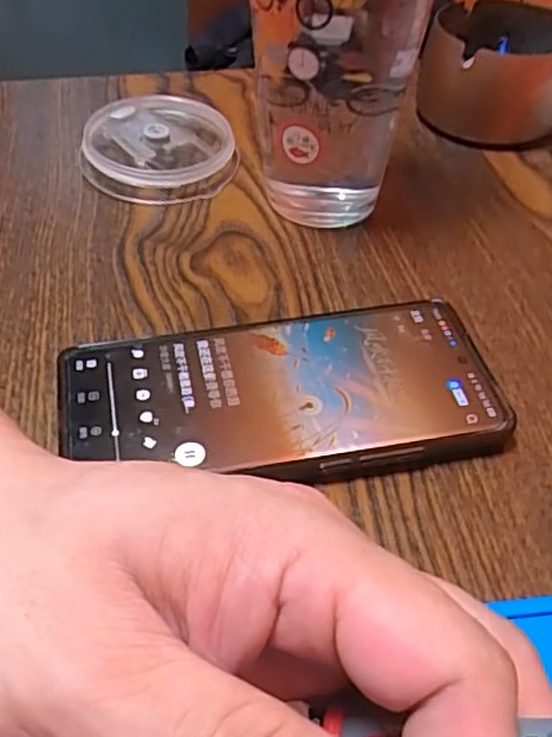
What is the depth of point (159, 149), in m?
0.363
